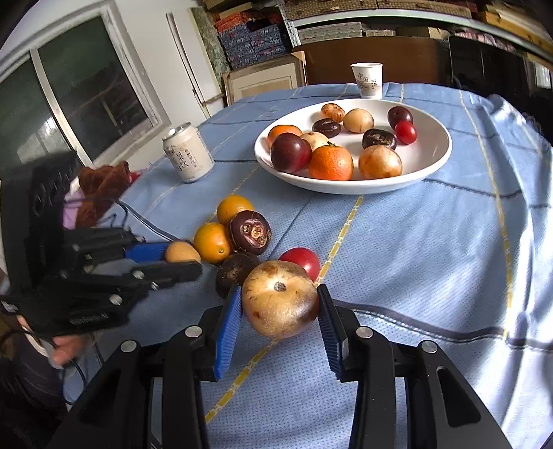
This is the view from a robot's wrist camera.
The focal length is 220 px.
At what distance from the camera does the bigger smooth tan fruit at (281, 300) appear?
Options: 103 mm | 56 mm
103 mm
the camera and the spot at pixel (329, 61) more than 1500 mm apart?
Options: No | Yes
No
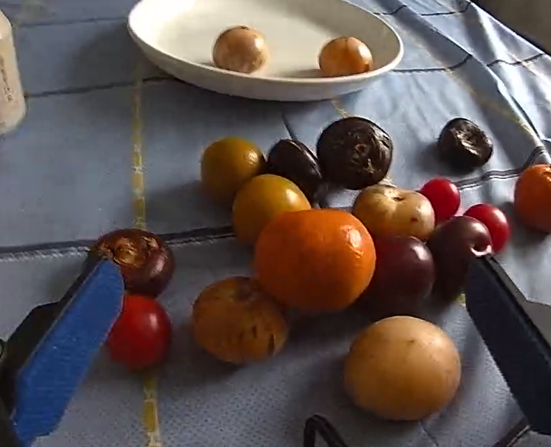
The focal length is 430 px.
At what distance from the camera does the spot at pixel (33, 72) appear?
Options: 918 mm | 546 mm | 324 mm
324 mm
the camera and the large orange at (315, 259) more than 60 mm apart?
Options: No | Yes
Yes
